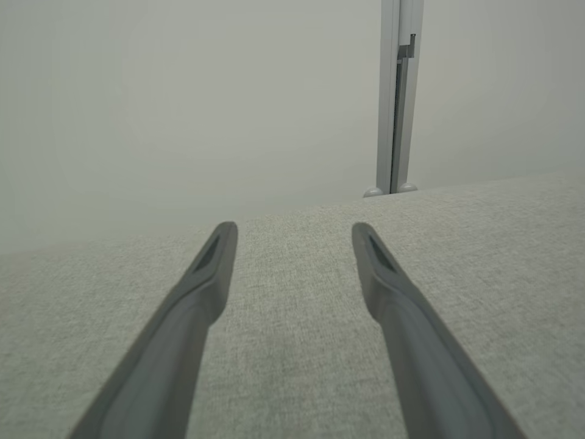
(1) Estimate, in the real 3D scene, the distance from the tabletop seen at (523, 274) to the surface at (37, 197).
Solution: 685 millimeters
(2) What distance separates the tabletop seen at (523, 274) from the camera?
Solution: 154 millimeters
(3) which one closer to camera, the surface at (168, 94) or the surface at (354, 342)?
Solution: the surface at (354, 342)
(4) Estimate the distance from the camera to the surface at (117, 21).
Solution: 414 millimeters
